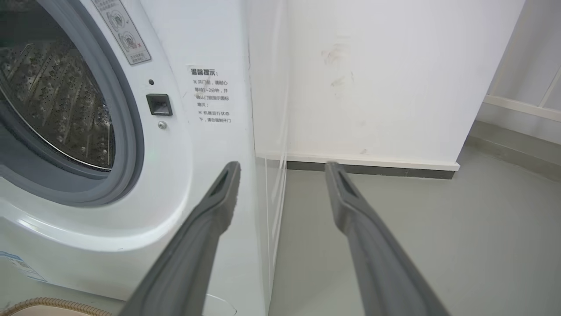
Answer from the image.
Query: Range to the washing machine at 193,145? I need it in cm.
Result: 21.5
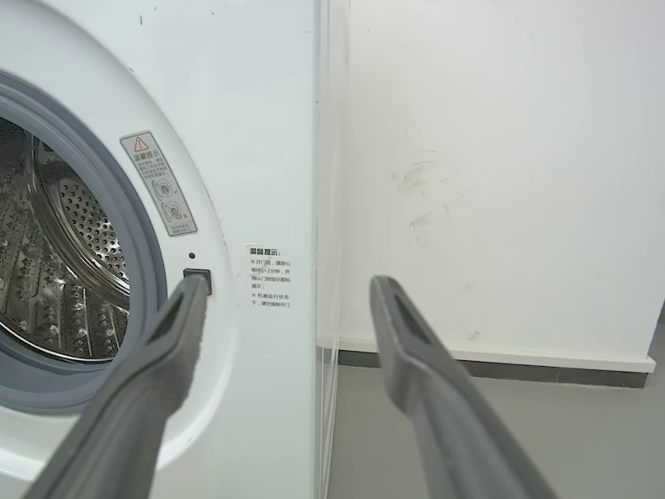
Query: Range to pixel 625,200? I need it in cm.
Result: 84.3
